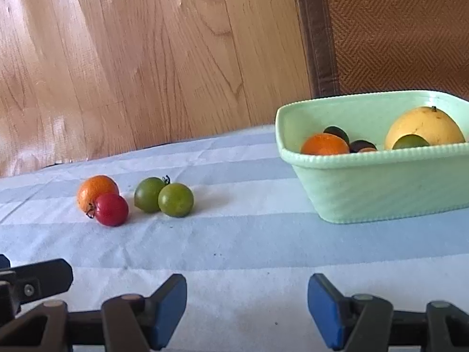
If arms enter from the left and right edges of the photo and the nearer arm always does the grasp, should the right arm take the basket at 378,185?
Yes

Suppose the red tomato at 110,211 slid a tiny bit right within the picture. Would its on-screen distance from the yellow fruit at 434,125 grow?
No

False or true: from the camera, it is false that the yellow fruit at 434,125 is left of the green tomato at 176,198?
True

